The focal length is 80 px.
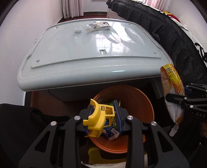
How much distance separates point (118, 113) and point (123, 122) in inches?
0.60

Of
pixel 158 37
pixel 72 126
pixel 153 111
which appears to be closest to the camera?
pixel 72 126

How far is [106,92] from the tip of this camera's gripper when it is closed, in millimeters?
140

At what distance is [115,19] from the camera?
0.398 metres

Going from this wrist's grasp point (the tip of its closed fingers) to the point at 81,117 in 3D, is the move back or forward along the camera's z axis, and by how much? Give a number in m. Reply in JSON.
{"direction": "back", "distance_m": 0.053}

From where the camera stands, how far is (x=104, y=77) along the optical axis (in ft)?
0.612

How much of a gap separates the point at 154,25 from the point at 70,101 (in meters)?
0.750

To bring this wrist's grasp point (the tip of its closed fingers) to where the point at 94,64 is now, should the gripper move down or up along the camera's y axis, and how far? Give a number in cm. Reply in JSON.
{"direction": "up", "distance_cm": 8.7}

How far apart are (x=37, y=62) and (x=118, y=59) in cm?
26.9

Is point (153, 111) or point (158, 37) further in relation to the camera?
point (158, 37)

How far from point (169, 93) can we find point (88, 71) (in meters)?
0.187

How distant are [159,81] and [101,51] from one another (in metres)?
0.422

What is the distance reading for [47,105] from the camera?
486 millimetres

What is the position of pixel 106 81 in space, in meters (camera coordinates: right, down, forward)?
(0.007, -0.006, 0.193)

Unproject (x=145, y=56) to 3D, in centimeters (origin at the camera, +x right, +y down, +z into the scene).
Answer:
(14.6, -9.8, 24.4)

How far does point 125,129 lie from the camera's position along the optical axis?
6.4 cm

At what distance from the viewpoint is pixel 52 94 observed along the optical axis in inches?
11.94

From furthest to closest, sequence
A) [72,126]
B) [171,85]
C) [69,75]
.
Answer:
[69,75], [171,85], [72,126]

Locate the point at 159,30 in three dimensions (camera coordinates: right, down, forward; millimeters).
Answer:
(311, -304, 286)

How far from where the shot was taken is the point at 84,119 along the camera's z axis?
0.074m

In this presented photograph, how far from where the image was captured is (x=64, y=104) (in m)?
0.508

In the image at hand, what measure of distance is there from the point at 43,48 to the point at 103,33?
260 mm

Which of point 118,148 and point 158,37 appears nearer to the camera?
point 118,148

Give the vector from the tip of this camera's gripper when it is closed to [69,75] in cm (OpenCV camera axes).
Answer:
(-8.0, -5.6, 4.3)

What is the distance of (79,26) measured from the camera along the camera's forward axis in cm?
31.9

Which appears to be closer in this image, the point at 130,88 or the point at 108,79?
the point at 108,79

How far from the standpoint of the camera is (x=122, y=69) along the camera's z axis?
19.8 cm
